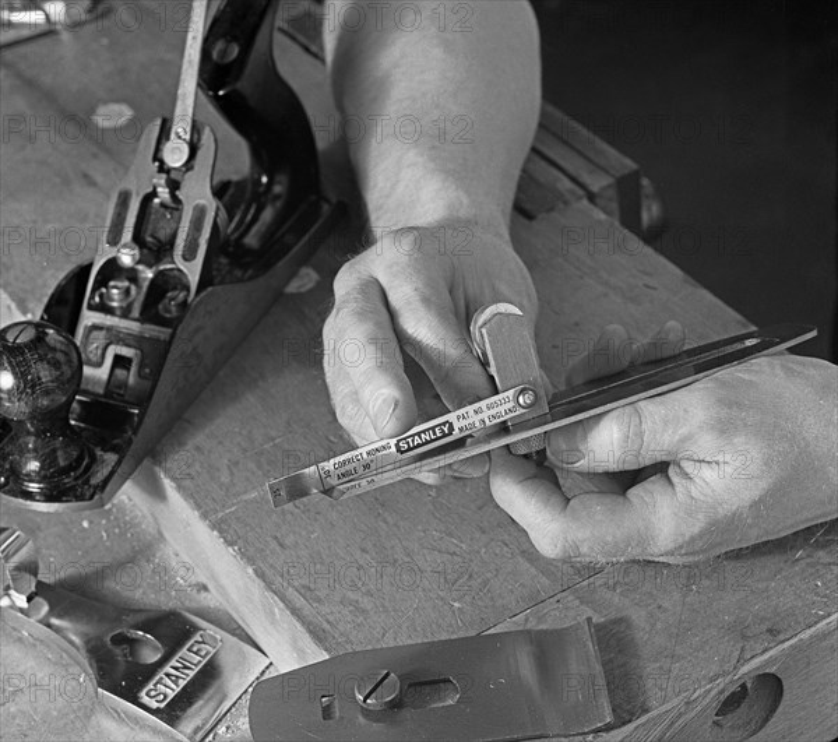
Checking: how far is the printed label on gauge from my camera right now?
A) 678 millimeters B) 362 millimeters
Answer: A
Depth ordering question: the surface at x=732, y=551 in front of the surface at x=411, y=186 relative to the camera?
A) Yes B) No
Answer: A
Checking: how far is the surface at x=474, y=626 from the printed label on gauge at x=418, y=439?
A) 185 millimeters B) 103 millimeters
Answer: B
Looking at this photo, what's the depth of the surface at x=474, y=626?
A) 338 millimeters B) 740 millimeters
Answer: B
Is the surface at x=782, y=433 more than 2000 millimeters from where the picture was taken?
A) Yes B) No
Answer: B
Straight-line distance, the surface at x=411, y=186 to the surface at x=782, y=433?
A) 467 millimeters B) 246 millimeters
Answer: B
